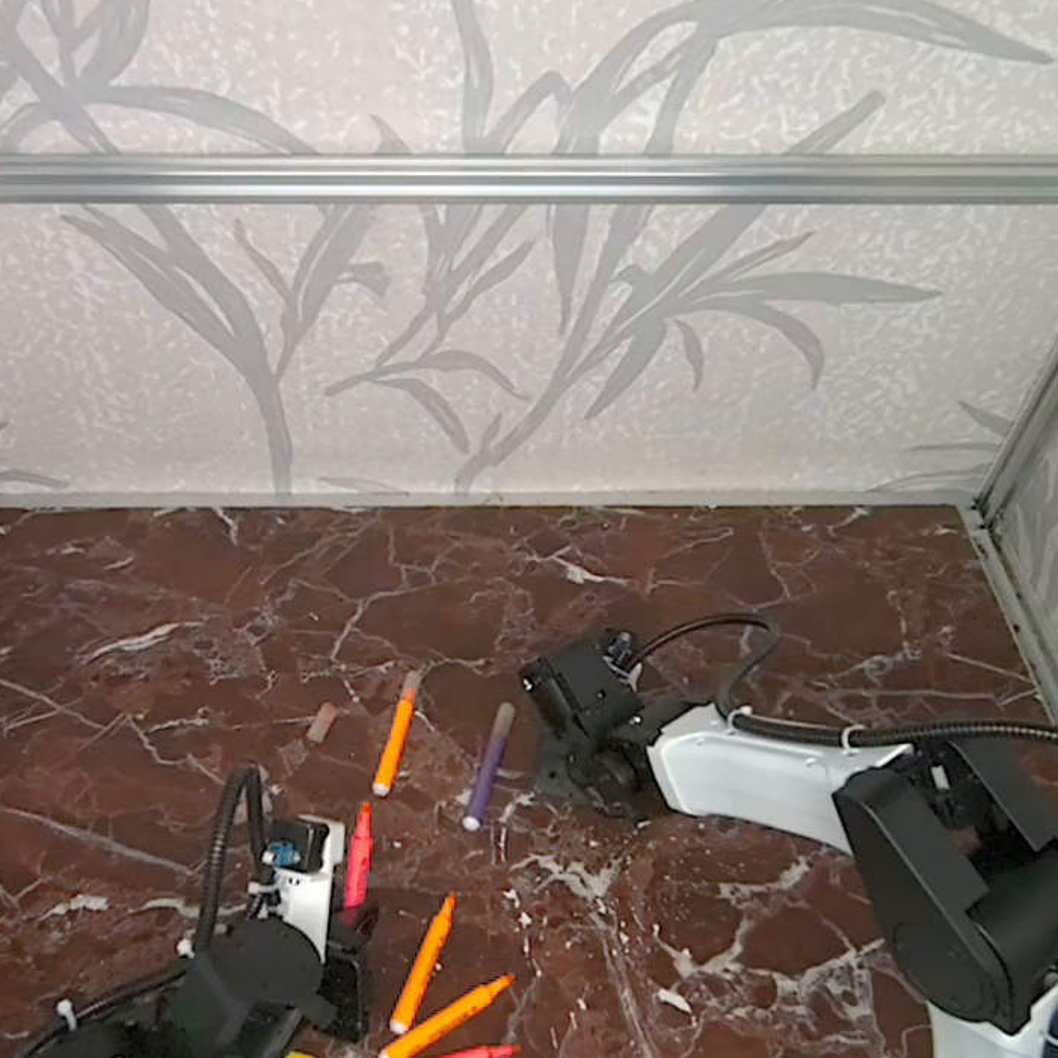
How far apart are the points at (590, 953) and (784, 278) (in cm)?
65.6
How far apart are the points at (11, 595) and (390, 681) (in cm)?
41.2
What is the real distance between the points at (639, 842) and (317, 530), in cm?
48.8
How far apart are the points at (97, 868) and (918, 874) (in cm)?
68.3
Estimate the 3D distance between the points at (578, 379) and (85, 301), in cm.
50.3
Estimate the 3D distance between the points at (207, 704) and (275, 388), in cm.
34.3
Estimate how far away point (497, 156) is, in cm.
97.2
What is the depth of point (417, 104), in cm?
94.2
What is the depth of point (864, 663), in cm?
110.3
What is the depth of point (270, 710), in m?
1.07
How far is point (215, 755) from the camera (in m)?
1.03
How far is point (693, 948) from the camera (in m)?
0.91
